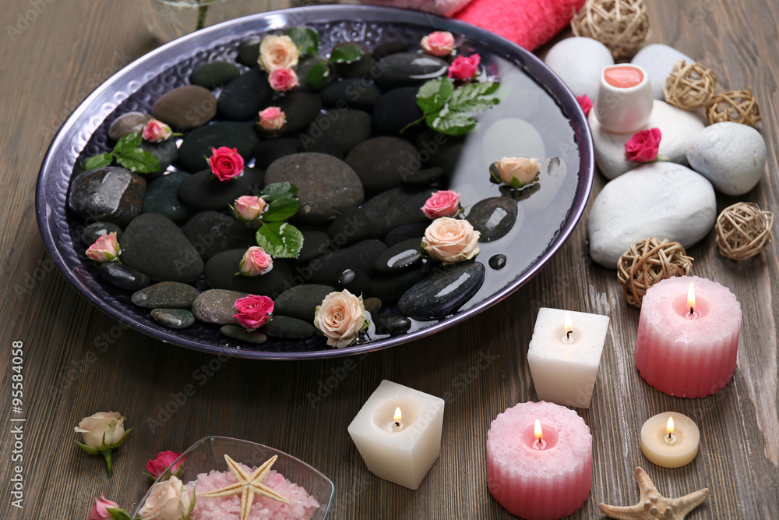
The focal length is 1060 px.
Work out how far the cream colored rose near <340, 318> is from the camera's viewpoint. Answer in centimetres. approximately 74.7 centimetres
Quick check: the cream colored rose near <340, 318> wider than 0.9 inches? yes
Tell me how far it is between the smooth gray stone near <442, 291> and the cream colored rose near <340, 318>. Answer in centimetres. approximately 7.8 centimetres
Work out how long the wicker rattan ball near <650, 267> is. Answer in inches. approximately 2.2 inches
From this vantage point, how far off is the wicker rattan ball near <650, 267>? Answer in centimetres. approximately 80.5 centimetres
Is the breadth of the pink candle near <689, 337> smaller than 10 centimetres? yes
